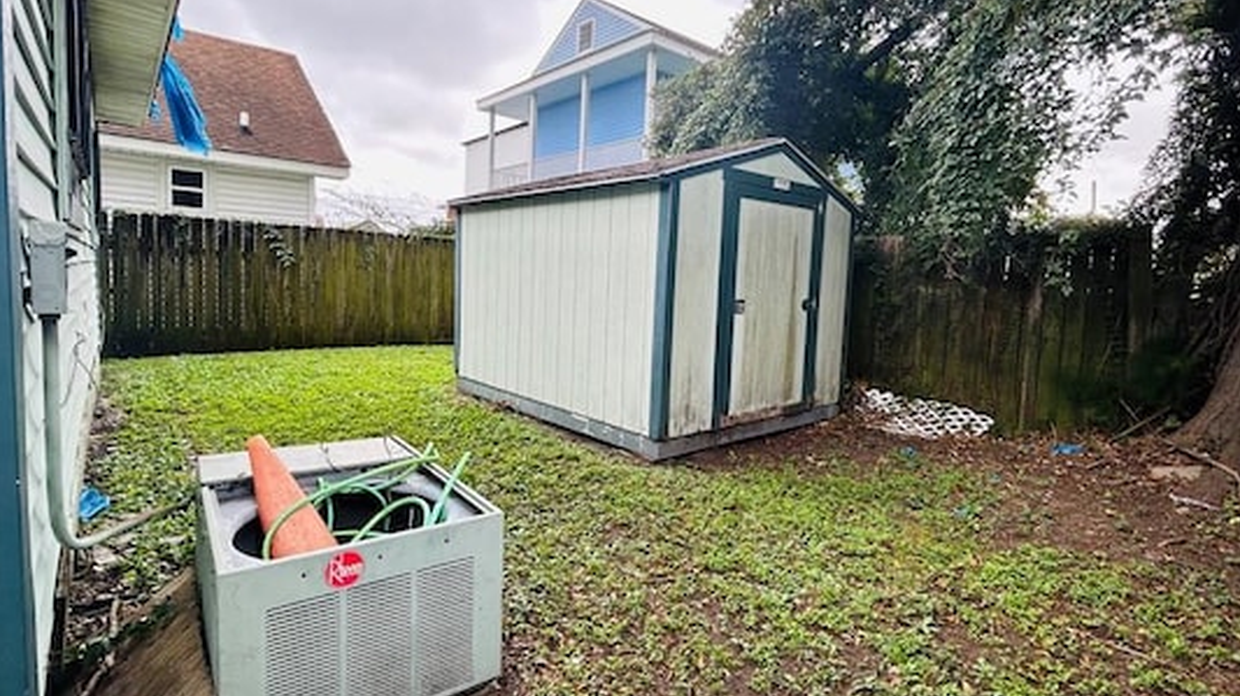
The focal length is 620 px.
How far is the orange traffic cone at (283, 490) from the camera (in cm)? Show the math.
Edge pixels: (259, 435), (289, 557)
Actual span: about 37.5 cm
Span in pixels = sqrt((289 - 259)^2 + (557 - 435)^2) = 126 px
Depth = focal length * actual span / span in pixels = 620 * 37.5 / 126 = 184.5 cm
